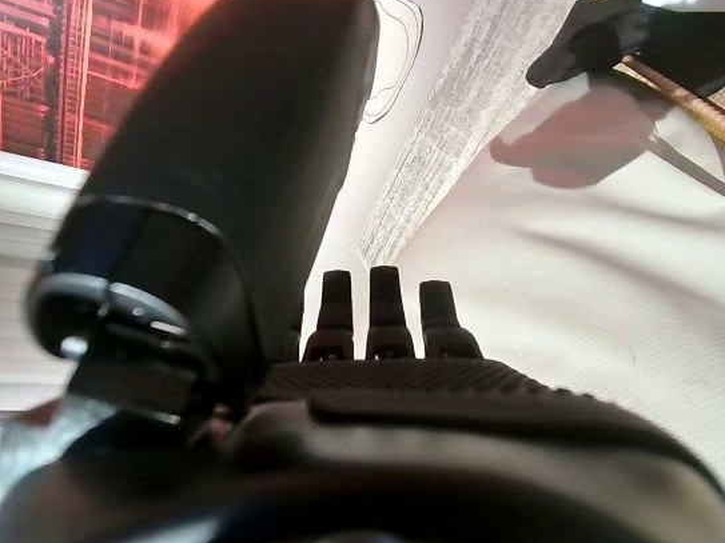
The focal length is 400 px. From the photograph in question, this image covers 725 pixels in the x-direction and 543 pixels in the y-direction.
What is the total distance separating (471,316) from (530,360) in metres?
0.075

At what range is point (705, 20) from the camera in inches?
20.26

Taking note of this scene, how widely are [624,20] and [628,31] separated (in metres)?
0.016

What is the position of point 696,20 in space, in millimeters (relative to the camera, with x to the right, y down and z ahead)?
(410, -310, 519)

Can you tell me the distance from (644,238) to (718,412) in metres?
0.160

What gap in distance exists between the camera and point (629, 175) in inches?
17.37

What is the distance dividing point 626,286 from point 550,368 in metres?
0.097

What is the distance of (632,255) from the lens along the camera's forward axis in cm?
38.8

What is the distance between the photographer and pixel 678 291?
0.359m

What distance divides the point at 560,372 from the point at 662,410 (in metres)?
0.070

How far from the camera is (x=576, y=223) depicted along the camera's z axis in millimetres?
425

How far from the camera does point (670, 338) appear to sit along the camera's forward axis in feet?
1.101

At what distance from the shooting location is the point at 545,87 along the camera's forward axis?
631mm

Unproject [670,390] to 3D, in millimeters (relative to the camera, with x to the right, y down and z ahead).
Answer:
(222, 85, 317)

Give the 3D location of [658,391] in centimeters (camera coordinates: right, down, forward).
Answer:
(21.6, 8.7, 32.1)

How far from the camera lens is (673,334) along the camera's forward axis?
33.6cm

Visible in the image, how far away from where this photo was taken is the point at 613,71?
57.9cm
